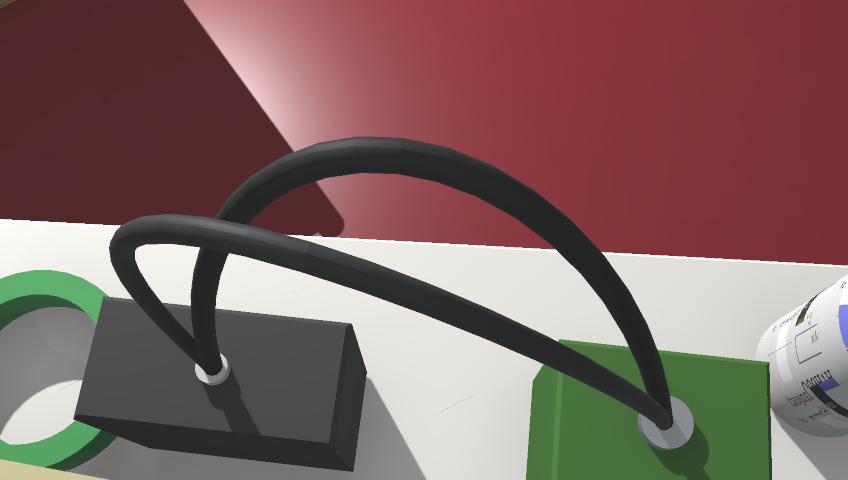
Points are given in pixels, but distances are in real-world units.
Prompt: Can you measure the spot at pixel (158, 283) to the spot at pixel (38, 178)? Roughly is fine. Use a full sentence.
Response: The spot at pixel (38, 178) lies at a distance from the spot at pixel (158, 283) of about 898 mm.

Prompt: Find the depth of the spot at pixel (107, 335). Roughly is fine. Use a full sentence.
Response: Judging by eye, the spot at pixel (107, 335) is 354 mm from the camera.

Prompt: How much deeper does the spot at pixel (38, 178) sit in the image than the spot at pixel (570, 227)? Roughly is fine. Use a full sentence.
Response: The depth of the spot at pixel (38, 178) exceeds that of the spot at pixel (570, 227) by 1054 mm.

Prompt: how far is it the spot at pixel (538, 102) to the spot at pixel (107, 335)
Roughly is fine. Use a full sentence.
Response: The distance of the spot at pixel (538, 102) from the spot at pixel (107, 335) is about 1026 mm.

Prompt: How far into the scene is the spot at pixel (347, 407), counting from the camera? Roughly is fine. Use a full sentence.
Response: Along the camera's viewing axis, the spot at pixel (347, 407) is 376 mm out.

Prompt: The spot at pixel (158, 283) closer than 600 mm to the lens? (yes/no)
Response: Yes.

